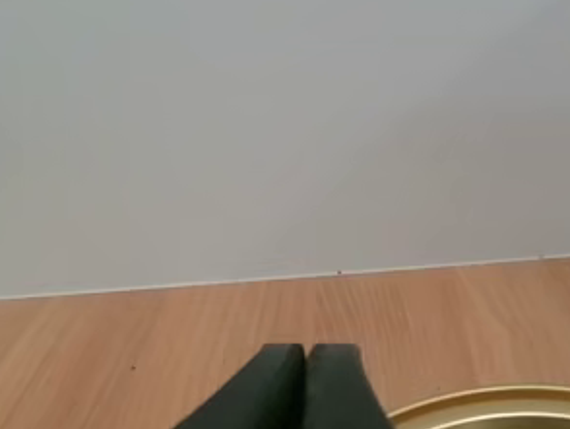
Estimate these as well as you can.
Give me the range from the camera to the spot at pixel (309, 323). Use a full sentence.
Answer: Seen from the camera, the spot at pixel (309, 323) lies at a depth of 47 cm.
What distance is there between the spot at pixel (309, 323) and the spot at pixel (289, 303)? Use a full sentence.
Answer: The spot at pixel (289, 303) lies at a distance from the spot at pixel (309, 323) of about 3 cm.
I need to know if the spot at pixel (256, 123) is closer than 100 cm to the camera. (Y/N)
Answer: Y
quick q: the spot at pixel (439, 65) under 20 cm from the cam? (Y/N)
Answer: N
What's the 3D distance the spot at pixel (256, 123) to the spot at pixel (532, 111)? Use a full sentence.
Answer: Between the spot at pixel (256, 123) and the spot at pixel (532, 111), the distance is 17 cm.
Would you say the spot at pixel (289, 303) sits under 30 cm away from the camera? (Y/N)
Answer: N
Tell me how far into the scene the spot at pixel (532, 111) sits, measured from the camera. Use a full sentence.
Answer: Relative to the camera, the spot at pixel (532, 111) sits at a depth of 46 cm.
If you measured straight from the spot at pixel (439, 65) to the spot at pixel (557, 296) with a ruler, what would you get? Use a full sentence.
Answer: The real-world distance between the spot at pixel (439, 65) and the spot at pixel (557, 296) is approximately 16 cm.
